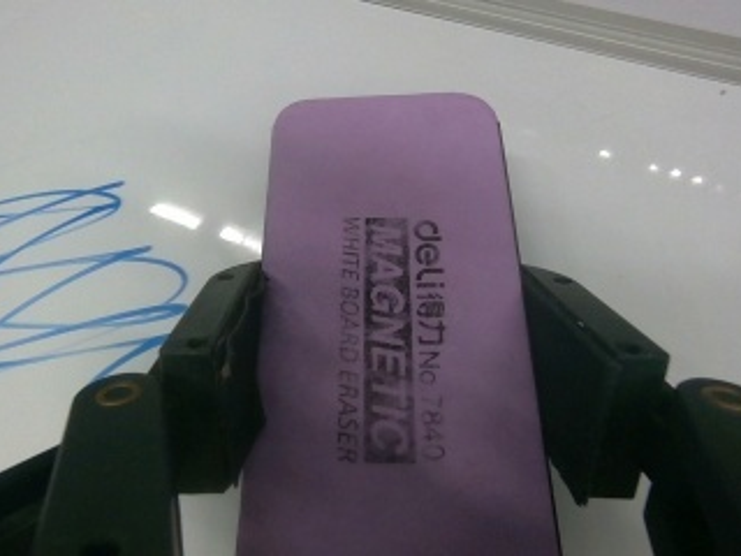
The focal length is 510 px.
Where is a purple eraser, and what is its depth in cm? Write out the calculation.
Pixel: (394, 469)
Edges: (262, 325), (524, 325)
Span in pixels = 524 − 262 = 262 px
Physical span ≈ 4.3 cm
Distance from the camera = focal length × physical span / span in pixels = 510 × 4.3 / 262 = 8.4 cm
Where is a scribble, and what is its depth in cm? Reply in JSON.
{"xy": [21, 334], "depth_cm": 12.8}
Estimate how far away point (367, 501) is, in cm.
7.5
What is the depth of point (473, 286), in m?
0.085
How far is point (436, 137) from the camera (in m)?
0.095
